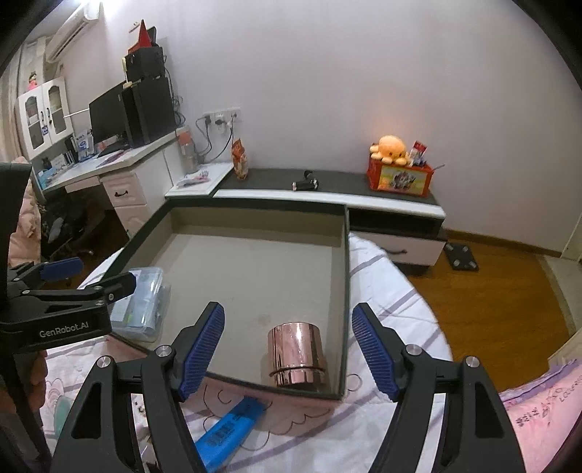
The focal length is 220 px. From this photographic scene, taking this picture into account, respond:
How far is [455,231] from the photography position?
1.310m

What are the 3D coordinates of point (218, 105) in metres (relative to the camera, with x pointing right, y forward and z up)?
(-0.393, 1.064, 0.831)

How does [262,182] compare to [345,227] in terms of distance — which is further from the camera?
[262,182]

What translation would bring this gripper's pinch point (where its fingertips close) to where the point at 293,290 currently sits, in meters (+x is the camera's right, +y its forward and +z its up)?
(0.007, 0.125, -0.011)

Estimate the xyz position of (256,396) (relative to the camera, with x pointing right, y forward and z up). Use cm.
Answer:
(-2.5, 15.5, -12.2)

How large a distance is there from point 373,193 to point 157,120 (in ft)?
4.033

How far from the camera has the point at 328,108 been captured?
39.62 inches

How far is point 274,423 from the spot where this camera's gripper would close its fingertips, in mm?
114

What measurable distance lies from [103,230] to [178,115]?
1433 millimetres

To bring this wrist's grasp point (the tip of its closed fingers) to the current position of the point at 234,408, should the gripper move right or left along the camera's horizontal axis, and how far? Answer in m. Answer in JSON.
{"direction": "left", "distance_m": 0.045}

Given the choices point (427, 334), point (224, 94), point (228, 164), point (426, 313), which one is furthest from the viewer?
point (228, 164)

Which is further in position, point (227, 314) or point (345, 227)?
point (345, 227)

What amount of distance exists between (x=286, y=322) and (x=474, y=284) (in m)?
1.435

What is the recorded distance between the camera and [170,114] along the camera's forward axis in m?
1.016

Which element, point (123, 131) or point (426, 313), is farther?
point (123, 131)

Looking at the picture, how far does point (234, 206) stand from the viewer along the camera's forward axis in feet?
1.043

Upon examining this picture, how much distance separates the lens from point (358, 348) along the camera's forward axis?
0.644ft

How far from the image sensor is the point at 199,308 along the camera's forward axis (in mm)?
237

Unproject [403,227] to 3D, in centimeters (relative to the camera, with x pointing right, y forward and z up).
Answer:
(57.3, 99.3, 10.5)

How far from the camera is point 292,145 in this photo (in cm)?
118.5

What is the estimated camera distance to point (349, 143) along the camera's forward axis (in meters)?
1.114

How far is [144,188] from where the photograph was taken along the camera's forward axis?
3.047 feet

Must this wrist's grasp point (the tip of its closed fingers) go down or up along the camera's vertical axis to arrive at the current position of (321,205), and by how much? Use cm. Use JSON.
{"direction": "up", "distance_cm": 9.4}

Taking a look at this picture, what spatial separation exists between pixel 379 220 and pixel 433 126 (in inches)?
26.43

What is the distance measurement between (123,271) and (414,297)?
0.369m

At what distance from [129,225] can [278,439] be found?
1.338 meters

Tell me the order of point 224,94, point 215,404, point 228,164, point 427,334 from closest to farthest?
point 215,404
point 427,334
point 224,94
point 228,164
